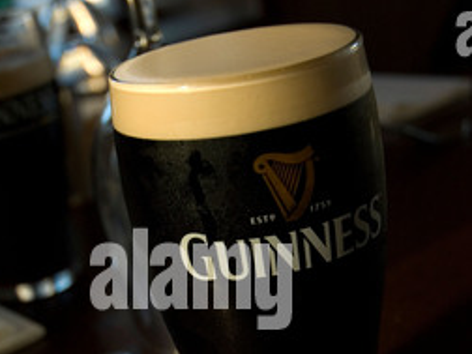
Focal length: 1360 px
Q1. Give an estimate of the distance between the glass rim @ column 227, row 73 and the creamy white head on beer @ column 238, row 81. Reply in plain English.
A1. About 0.6 cm, straight-line.

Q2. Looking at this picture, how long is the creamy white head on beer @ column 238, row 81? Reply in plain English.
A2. Roughly 8.2 cm.

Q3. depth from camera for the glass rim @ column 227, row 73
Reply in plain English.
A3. The depth is 43.3 cm.

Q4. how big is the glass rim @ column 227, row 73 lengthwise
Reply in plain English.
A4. Somewhere around 8.2 cm.

